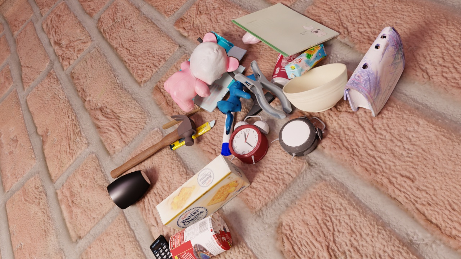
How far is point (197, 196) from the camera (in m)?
0.771
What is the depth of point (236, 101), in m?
0.821
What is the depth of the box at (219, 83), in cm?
100.6
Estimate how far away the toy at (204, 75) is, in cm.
93.1
